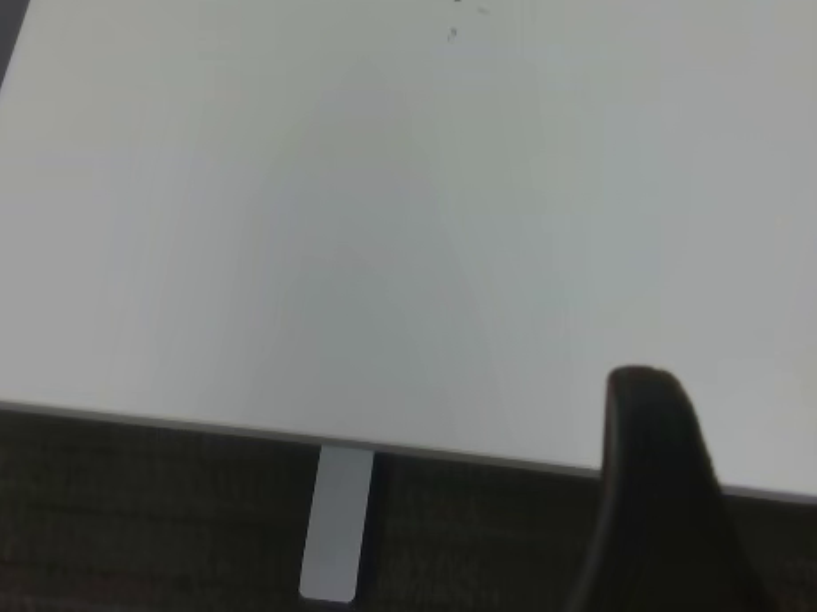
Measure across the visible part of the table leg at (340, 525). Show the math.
Physical span ≈ 6.7 cm
Edge pixels: (309, 521), (362, 528)
Span in the image = √((362 - 309)² + (528 - 521)²) = 53 px
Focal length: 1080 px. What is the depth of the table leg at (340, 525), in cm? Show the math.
Distance = focal length · physical span / span in the image = 1080 · 6.7 / 53 = 136.5 cm
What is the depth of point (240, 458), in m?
1.43
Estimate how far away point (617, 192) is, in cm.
52.5
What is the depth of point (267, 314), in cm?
49.7
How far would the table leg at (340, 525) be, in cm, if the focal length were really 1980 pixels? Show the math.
Distance = focal length · physical span / span in the image = 1980 · 6.7 / 53 = 250.3 cm
